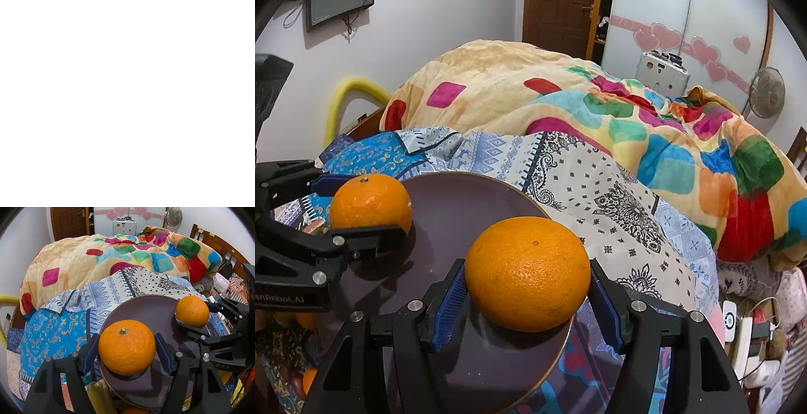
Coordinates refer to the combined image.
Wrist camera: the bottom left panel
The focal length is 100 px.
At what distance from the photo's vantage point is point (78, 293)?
0.910ft

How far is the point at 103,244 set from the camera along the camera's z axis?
0.497 m

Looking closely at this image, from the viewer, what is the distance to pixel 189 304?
0.413 ft

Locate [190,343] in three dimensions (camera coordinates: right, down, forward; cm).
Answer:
(11.0, 6.0, 13.9)

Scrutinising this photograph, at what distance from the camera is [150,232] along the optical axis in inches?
27.72

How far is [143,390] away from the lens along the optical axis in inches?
3.82

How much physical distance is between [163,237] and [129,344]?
784 mm

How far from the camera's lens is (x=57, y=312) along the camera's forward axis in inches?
8.88

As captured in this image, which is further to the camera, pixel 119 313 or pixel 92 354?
pixel 119 313

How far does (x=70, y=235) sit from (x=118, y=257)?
228.9 centimetres

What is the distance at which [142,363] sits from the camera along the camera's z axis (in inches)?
3.14

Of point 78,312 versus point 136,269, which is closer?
point 78,312

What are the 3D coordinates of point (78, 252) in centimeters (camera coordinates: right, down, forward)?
(-23.8, -27.5, 37.1)

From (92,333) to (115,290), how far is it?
166 millimetres

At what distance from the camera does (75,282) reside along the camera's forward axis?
1.007ft

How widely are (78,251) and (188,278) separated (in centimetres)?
57.5

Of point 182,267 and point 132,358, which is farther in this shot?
point 182,267
